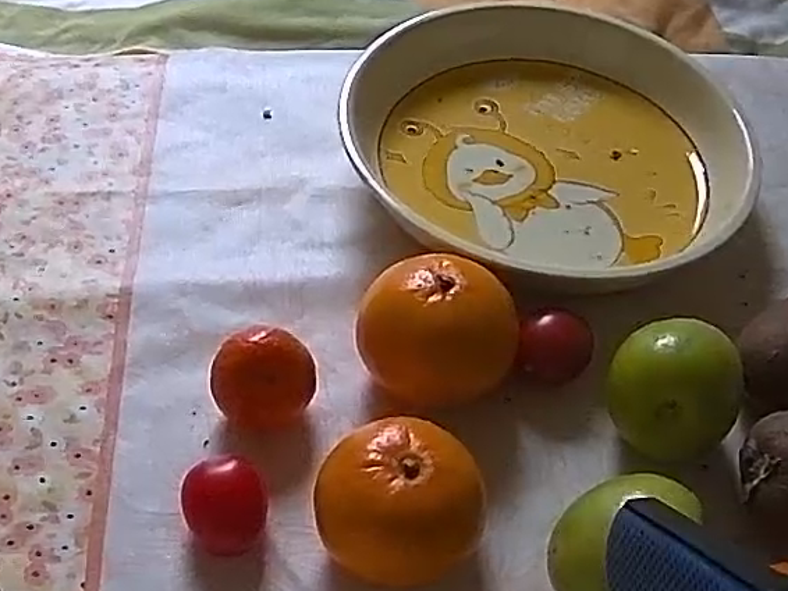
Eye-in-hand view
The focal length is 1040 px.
- A tray lid slides in from the camera's right side. Which is hidden first: the bigger orange @ (400,481) or the green apple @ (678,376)? Format: JSON
- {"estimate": "the green apple"}
- Working left-to-right across the frame, which of the bigger orange @ (400,481) and the green apple gets handled last, the bigger orange @ (400,481) or the green apple? Format: JSON
- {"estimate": "the green apple"}
